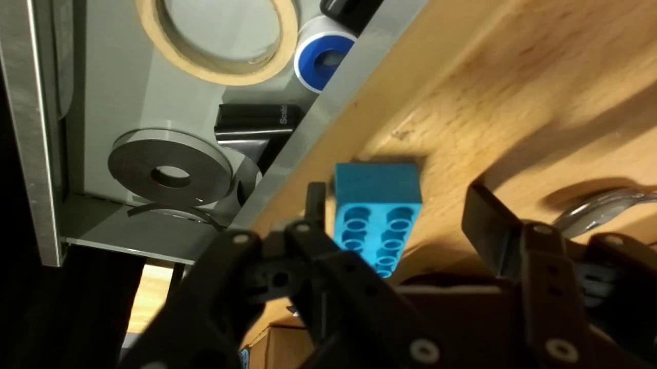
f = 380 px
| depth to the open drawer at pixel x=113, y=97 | 35 centimetres |
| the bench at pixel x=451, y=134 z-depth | 14 centimetres |
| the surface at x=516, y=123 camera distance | 13 centimetres |
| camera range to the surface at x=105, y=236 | 47 centimetres |
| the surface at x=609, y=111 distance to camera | 13 centimetres |
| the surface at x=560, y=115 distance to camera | 13 centimetres |
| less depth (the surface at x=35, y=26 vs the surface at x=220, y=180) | the surface at x=35, y=26 |
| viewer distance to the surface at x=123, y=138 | 39 centimetres |
